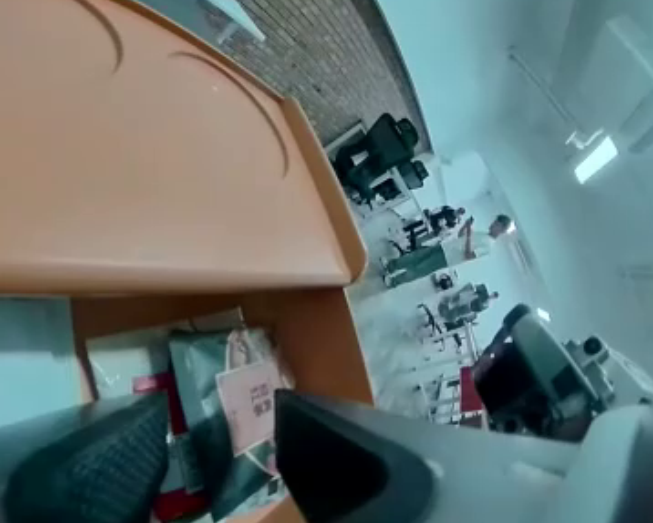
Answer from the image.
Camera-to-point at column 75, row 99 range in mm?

44 millimeters

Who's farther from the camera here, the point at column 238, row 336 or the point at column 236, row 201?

the point at column 238, row 336

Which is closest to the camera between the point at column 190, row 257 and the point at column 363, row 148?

the point at column 190, row 257

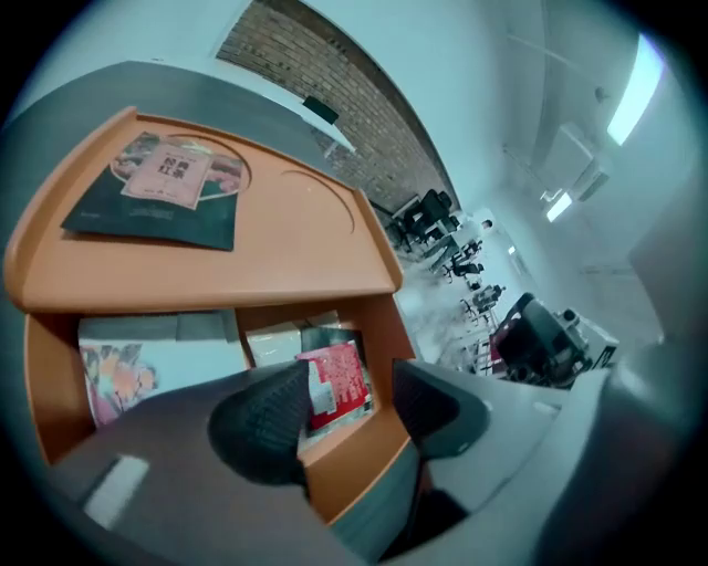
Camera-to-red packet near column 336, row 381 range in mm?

126 millimeters

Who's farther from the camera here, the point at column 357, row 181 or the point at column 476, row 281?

the point at column 476, row 281

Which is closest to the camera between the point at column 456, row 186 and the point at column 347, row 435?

the point at column 347, row 435

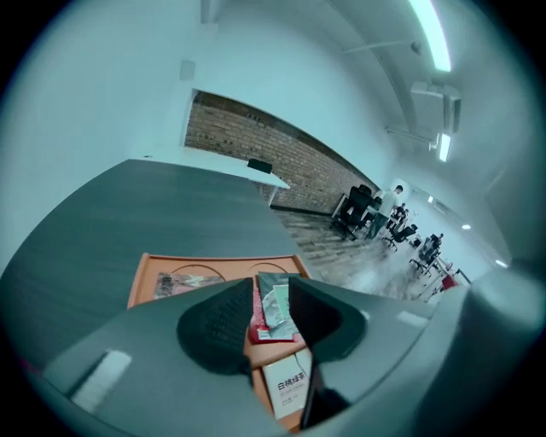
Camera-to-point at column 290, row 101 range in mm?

1288 millimeters

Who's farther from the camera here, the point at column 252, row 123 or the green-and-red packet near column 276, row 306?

the point at column 252, row 123

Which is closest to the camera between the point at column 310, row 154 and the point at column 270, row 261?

the point at column 270, row 261

